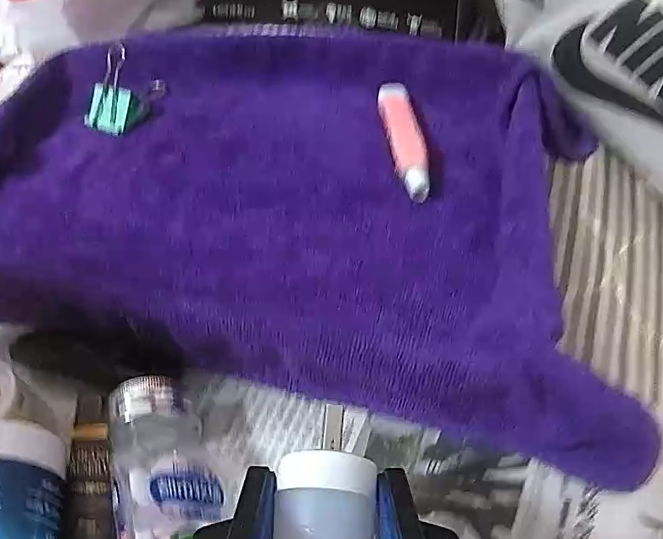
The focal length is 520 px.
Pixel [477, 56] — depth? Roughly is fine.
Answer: Maybe 27 centimeters.
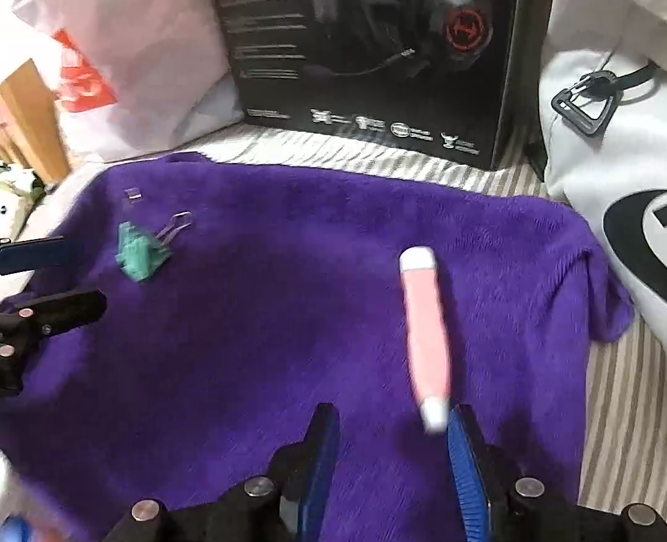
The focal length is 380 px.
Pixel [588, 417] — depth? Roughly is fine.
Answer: Maybe 13 centimeters.
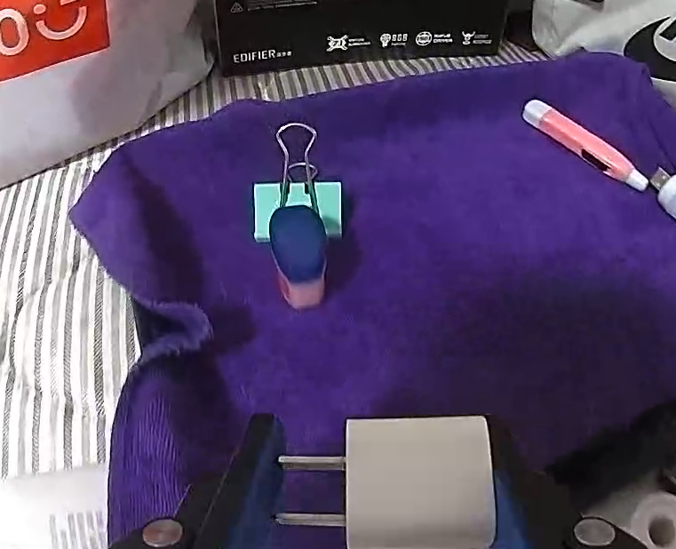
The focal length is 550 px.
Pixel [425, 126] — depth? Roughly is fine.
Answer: Maybe 31 centimeters.
